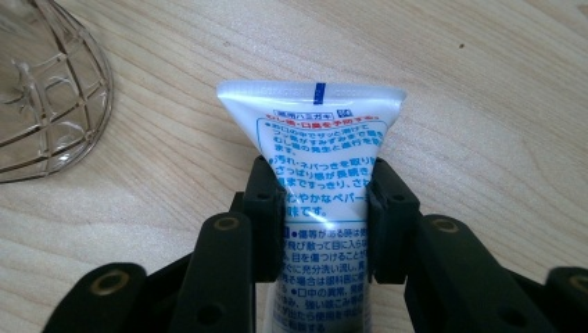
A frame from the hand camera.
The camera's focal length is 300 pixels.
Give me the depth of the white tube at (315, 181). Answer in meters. 0.083 meters.
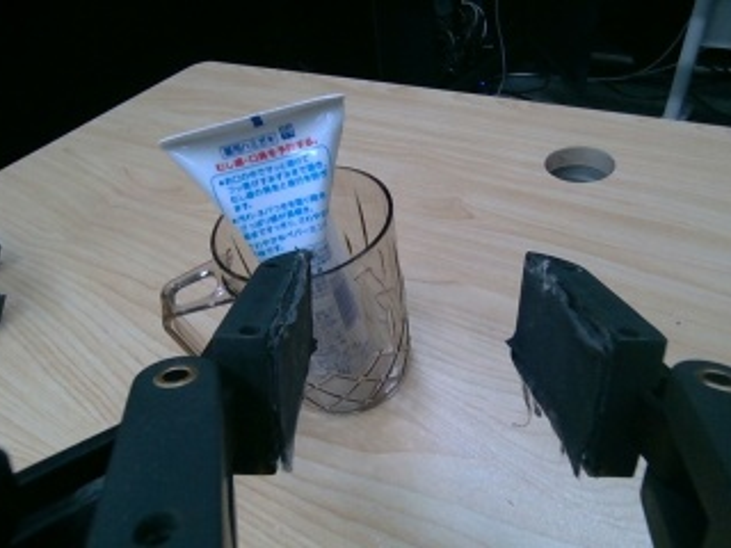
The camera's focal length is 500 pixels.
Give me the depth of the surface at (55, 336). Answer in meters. 0.334 meters.
